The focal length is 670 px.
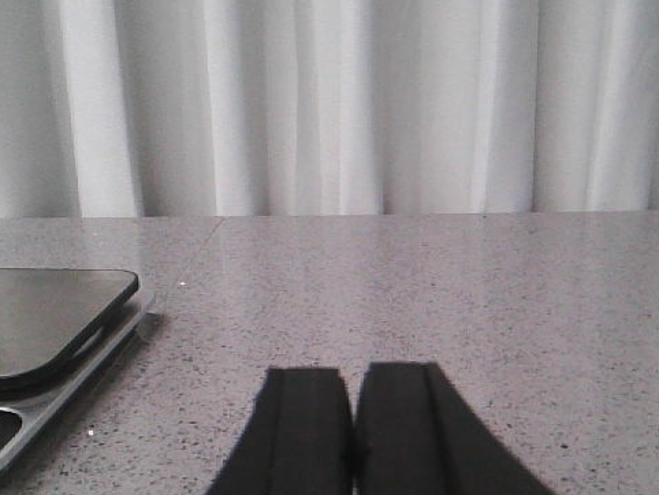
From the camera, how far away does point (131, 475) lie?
312 millimetres

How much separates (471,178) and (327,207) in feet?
0.518

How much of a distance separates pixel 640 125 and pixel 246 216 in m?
0.417

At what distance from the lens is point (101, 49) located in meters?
0.696

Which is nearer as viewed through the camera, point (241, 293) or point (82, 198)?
point (241, 293)

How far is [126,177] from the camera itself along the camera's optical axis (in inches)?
29.10

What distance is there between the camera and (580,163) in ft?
2.338

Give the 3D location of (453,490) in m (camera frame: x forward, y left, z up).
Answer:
(0.079, -0.014, -0.028)

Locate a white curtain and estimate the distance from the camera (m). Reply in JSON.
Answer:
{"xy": [342, 58], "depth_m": 0.683}

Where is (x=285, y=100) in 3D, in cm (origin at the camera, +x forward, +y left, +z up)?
(72.0, 4.8, 15.8)

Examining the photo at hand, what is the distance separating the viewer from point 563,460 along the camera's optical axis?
0.310 m

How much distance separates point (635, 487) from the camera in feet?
0.955

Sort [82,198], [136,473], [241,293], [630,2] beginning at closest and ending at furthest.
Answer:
[136,473], [241,293], [630,2], [82,198]

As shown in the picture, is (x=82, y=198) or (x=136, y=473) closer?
(x=136, y=473)

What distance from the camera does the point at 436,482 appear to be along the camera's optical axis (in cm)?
8.2

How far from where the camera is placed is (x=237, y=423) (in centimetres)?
34.5

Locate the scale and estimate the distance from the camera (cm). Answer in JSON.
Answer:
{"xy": [7, 373], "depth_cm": 33.2}

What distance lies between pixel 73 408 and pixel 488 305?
278mm

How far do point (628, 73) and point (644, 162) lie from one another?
9.4 cm
